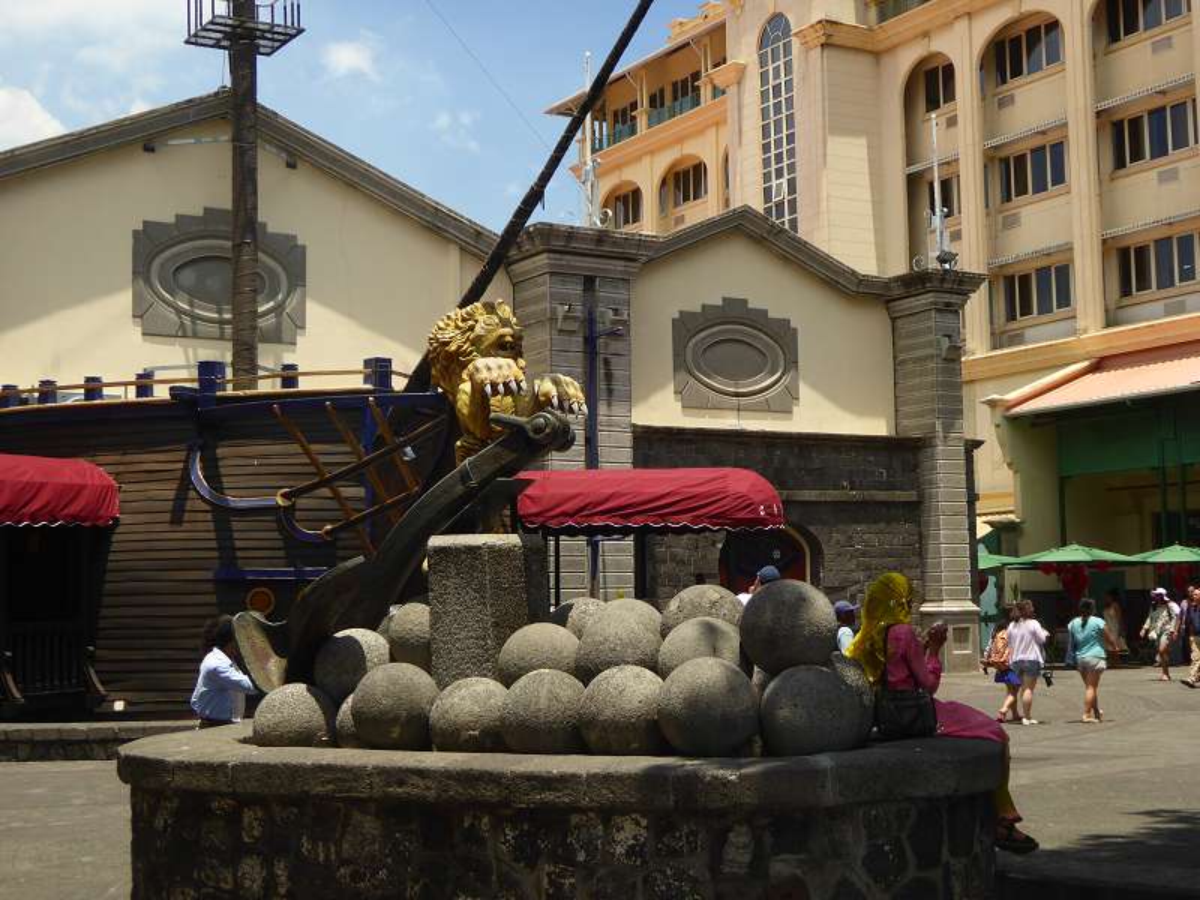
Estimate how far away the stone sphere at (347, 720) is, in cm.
836.3
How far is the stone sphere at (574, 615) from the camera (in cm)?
952.3
